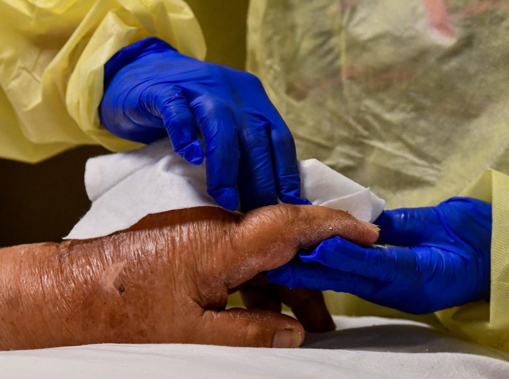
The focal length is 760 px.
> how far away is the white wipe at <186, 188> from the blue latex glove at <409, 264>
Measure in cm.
15.7
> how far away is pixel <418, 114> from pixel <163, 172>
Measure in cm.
22.1
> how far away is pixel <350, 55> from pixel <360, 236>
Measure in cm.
19.6
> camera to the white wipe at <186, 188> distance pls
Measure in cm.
48.7
